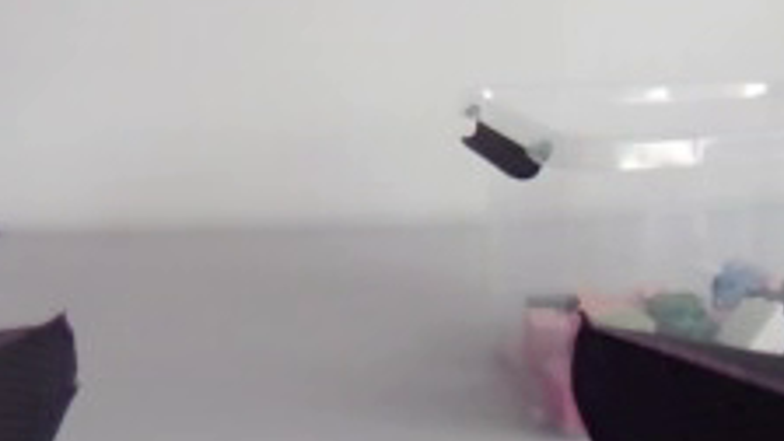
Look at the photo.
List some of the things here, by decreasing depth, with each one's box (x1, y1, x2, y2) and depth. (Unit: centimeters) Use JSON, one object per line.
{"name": "colored block", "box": [644, 290, 718, 340], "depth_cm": 39.2}
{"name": "colored block", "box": [710, 262, 777, 312], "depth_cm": 38.7}

